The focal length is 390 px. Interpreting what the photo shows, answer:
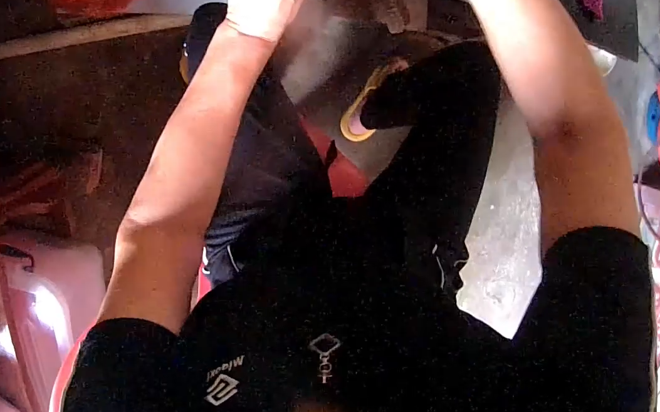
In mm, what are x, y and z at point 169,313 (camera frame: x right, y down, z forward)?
(-121, 87, 273)

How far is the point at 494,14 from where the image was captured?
0.242 m

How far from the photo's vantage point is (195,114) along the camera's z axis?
323 millimetres

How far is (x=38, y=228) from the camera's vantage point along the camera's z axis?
709mm

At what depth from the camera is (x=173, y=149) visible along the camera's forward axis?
12.61 inches

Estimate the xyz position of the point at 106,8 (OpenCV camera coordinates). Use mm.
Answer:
(-450, -390, 607)

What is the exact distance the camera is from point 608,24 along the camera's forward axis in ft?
1.251

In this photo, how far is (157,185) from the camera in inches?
12.50

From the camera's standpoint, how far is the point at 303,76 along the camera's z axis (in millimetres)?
969

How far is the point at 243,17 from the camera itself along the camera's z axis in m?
0.320

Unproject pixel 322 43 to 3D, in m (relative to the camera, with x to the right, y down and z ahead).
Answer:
(-0.013, -0.425, 0.950)

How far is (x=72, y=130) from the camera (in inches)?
29.78
